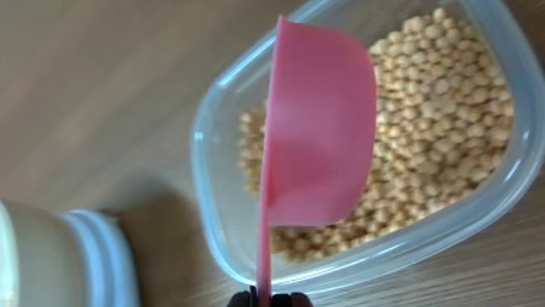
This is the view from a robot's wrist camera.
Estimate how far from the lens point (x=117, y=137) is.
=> Roughly 44.2 centimetres from the viewpoint.
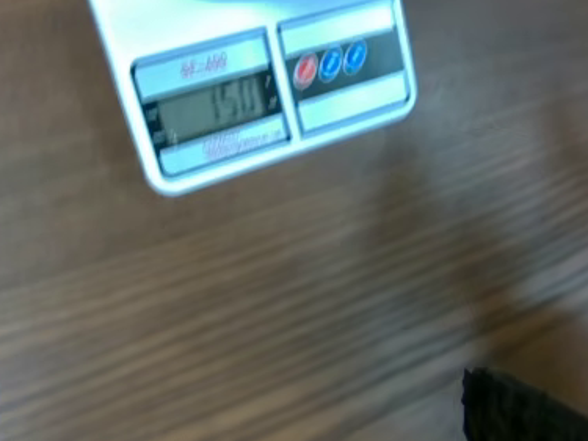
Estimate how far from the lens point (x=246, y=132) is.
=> Roughly 24.4 centimetres from the viewpoint.
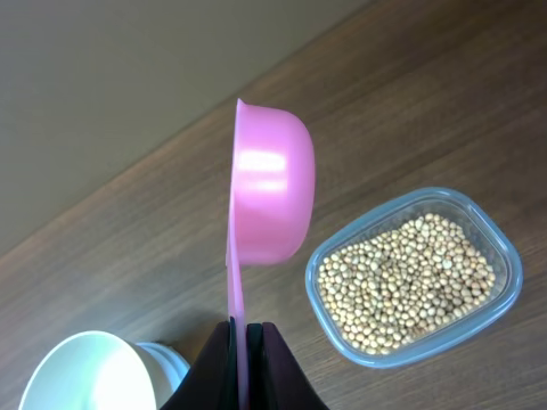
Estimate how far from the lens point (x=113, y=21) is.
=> Roughly 38.2 centimetres from the viewpoint.
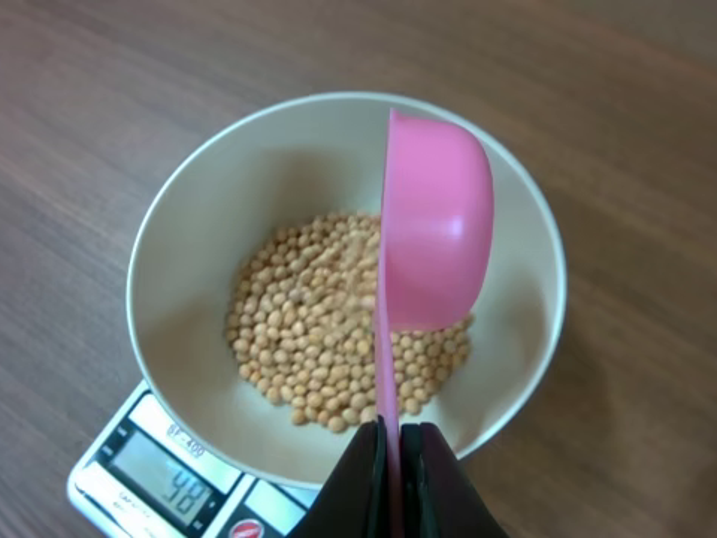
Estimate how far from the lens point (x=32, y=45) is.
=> Roughly 40.1 centimetres from the viewpoint.
